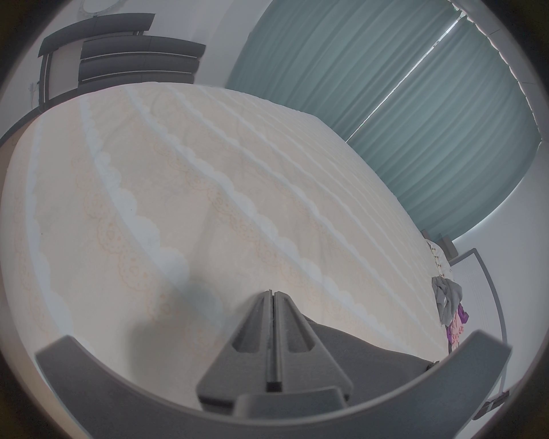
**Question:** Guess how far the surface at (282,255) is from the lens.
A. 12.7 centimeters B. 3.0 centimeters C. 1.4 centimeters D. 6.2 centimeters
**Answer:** A. 12.7 centimeters

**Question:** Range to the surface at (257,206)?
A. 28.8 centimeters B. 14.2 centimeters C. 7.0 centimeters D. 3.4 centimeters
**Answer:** B. 14.2 centimeters

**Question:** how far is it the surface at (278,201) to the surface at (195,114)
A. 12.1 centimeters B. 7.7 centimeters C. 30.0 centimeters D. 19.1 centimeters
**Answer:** D. 19.1 centimeters

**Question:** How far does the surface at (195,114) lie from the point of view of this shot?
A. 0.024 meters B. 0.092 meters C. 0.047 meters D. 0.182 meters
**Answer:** D. 0.182 meters

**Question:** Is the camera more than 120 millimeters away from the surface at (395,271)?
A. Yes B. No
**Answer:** A. Yes

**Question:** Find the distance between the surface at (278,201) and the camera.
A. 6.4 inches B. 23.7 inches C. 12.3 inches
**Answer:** A. 6.4 inches

